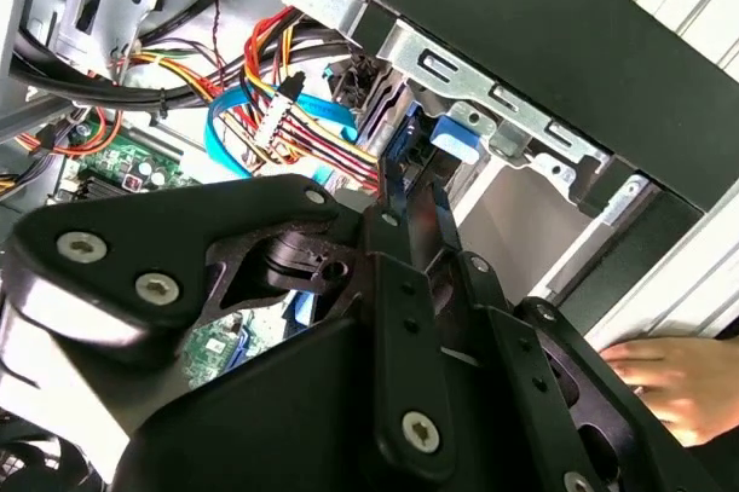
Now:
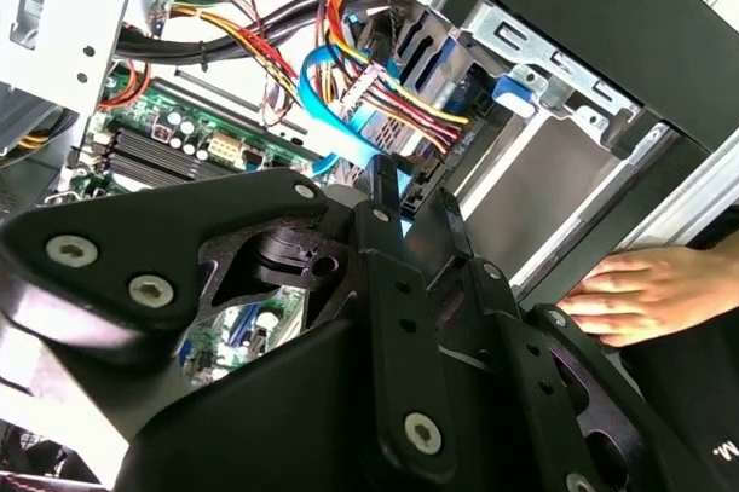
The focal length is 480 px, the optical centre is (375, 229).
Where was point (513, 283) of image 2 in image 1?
hidden
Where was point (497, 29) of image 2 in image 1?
[420, 58]
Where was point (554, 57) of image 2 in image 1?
[493, 92]
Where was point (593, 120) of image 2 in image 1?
[556, 170]
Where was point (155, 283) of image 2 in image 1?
on the gripper
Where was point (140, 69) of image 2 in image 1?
[111, 117]
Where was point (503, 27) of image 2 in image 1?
[427, 55]
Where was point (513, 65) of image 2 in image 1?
[451, 103]
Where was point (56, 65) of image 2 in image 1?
out of view
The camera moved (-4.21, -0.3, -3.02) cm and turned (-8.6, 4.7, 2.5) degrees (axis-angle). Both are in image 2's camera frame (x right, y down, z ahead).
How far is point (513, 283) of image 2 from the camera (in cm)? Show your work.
Match in image 1: hidden, so can't triangulate
Depth by eye ≈ 23.7 cm
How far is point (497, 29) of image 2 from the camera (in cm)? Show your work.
Match in image 1: (420, 58)
Lens distortion: small
Without the rotation = (420, 58) rotated by (8.6, -4.7, -2.5) degrees = (373, -29)
Disparity in x = 373 - 497 = -124 px
Pixels from centre = 373 - 375 = -2 px
Depth = (focal length * move right - pixels from centre * move ahead) / disparity = (480 * (-4.21) - (-2) * (-3.02)) / (-124) = (-2020.8 - 6.04) / (-124) = -2026.84 / (-124) = 16.3 cm
